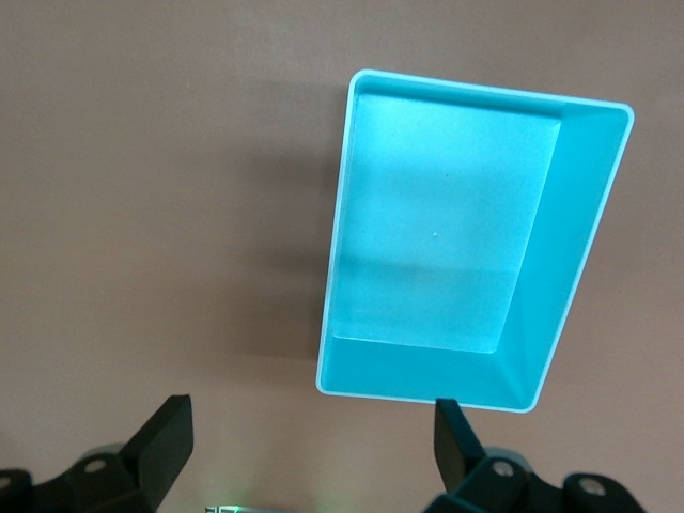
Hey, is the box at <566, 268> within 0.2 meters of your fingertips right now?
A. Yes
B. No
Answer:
B. No
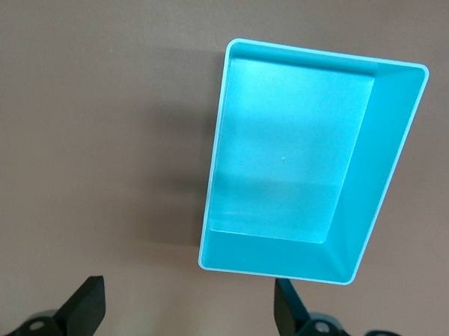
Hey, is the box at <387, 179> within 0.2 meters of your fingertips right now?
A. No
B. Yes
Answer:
A. No
